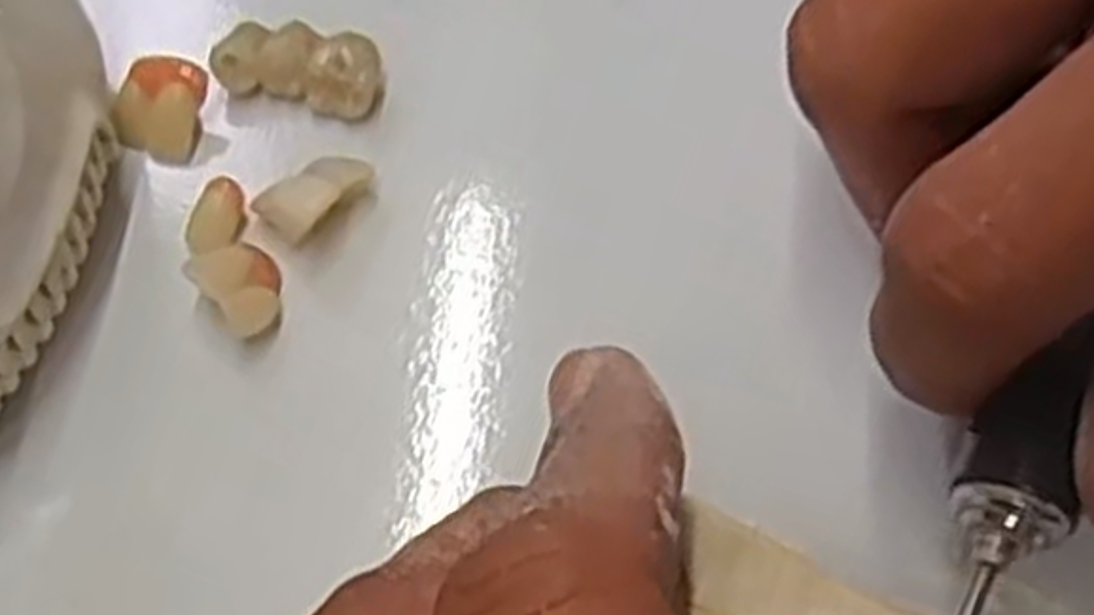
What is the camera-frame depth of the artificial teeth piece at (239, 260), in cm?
21.7
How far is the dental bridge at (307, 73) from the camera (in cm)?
22.9
